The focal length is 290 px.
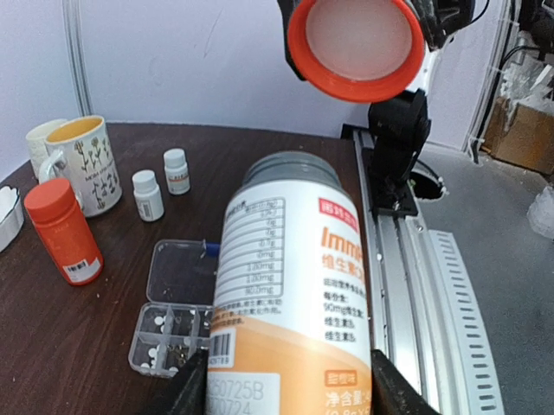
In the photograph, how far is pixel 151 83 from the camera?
0.621m

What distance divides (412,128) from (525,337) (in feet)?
0.965

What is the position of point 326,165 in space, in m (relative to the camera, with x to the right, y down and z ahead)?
(0.016, -0.019, 0.108)

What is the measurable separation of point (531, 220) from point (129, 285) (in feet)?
2.005

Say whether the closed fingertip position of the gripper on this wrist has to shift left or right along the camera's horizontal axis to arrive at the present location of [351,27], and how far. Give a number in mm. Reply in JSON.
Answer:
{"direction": "right", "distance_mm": 23}

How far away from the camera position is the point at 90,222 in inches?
13.29

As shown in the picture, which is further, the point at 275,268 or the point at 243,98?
the point at 243,98

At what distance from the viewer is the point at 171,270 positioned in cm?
29.1

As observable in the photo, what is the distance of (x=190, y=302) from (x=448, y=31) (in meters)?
0.281

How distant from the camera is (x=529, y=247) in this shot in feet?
1.128

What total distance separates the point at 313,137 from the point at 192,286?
41.4 centimetres

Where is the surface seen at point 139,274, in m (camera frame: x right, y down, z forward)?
(-0.155, 0.062, 0.282)

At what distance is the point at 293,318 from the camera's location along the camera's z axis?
0.069 m

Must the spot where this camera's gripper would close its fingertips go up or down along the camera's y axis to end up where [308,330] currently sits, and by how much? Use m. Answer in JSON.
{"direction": "up", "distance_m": 0.025}

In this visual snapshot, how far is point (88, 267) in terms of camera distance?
25.4 centimetres

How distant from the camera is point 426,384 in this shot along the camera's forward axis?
8.02 inches

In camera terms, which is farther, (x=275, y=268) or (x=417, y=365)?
(x=417, y=365)

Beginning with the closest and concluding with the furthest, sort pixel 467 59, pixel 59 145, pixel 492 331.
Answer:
1. pixel 492 331
2. pixel 59 145
3. pixel 467 59

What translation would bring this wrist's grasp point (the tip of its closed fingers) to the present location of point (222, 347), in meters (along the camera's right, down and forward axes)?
(-0.018, -0.018, -0.021)

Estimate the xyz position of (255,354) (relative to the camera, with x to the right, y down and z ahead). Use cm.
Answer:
(-0.7, 3.4, 6.6)

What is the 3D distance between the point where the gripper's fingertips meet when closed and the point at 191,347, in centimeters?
15.7

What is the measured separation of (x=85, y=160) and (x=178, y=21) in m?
0.435

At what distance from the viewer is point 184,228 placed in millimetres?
342

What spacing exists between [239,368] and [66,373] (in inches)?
9.40

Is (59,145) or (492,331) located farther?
(59,145)

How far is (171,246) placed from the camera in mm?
317

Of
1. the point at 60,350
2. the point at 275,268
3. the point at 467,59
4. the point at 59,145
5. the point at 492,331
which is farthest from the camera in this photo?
the point at 467,59
